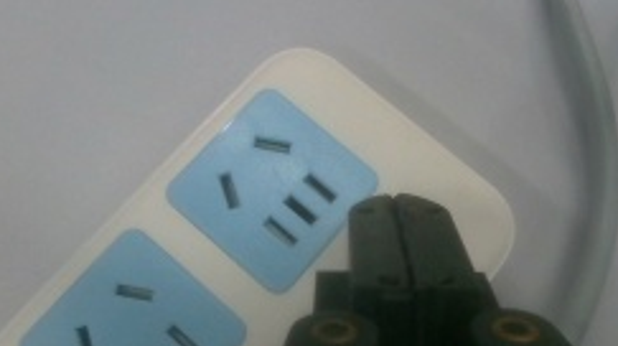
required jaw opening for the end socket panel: 3.4 cm
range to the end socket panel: 12.0 cm
